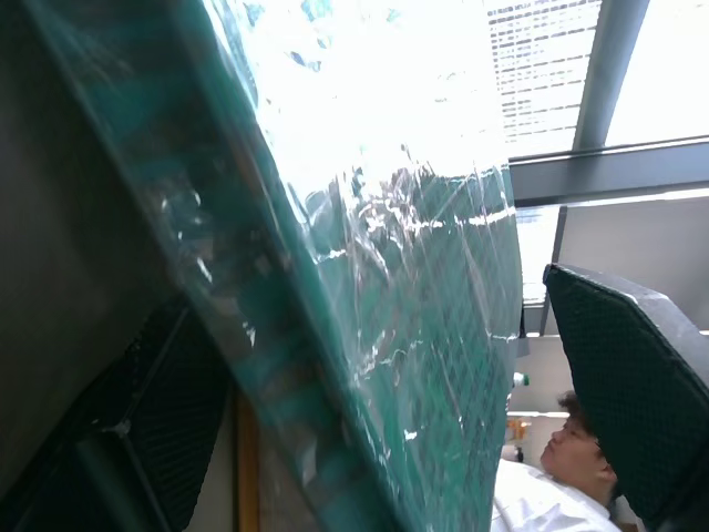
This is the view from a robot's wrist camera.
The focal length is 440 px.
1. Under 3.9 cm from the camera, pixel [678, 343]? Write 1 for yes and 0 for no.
0
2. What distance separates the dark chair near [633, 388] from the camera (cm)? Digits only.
7.0
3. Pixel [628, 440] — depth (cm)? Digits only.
7.2
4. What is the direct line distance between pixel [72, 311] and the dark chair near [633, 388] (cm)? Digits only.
9.3
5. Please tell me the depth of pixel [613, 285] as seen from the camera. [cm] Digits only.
8.1
